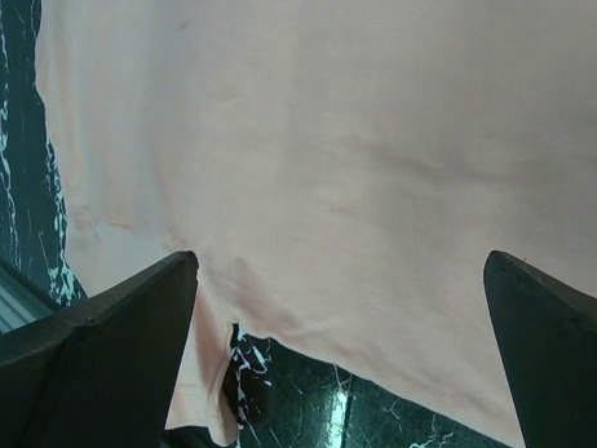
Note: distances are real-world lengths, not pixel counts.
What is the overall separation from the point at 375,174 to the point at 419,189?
24 millimetres

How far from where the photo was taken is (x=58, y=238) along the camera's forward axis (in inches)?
19.57

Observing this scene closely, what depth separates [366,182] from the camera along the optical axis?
23.4 cm

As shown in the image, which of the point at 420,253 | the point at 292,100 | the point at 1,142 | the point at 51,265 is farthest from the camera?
the point at 1,142

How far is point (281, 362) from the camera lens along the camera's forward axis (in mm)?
298

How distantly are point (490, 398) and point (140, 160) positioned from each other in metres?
0.280

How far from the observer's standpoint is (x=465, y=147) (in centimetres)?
19.6

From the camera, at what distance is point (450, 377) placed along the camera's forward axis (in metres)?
0.219

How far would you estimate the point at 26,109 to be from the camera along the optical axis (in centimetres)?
50.8

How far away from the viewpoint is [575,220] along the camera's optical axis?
17.1cm

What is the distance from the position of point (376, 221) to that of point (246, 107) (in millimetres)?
105

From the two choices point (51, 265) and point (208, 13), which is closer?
point (208, 13)

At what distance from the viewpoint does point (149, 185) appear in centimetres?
36.9

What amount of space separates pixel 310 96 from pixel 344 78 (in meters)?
0.023

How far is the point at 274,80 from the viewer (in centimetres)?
26.6

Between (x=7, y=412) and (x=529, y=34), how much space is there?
0.183 meters

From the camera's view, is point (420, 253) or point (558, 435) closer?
point (558, 435)

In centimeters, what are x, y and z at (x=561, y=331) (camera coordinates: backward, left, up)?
(-9.6, -5.2, -2.1)

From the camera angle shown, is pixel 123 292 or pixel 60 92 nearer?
pixel 123 292

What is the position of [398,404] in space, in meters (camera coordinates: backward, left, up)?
(-0.241, -0.048, -0.086)

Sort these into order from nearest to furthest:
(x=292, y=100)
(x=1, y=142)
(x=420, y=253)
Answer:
1. (x=420, y=253)
2. (x=292, y=100)
3. (x=1, y=142)

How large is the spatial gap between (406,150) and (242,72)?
116 millimetres

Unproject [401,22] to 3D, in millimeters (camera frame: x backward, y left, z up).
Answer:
(-208, -43, 86)
